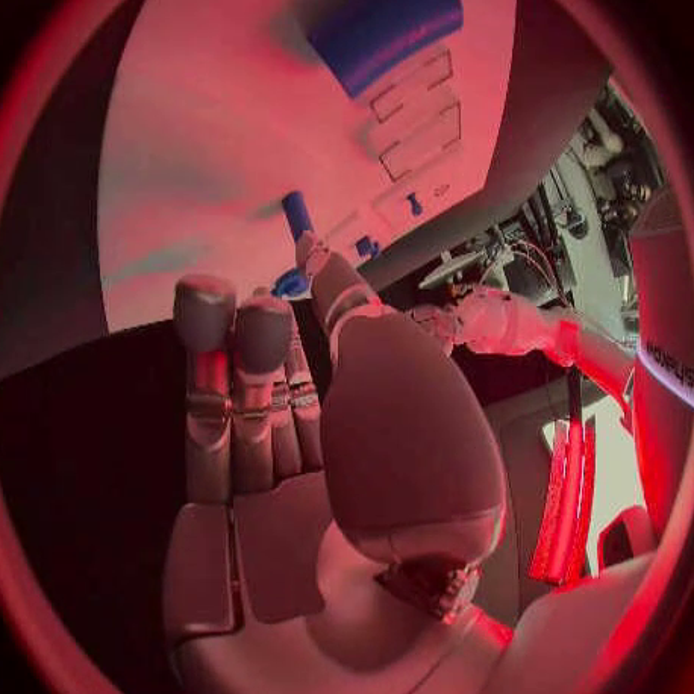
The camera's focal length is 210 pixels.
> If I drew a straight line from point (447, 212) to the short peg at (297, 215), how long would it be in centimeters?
30.6
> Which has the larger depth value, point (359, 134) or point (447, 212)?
point (447, 212)
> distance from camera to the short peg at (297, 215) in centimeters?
12.7
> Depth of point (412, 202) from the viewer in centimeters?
20.4
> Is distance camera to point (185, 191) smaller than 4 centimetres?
No
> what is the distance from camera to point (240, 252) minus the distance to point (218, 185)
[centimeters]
7.0
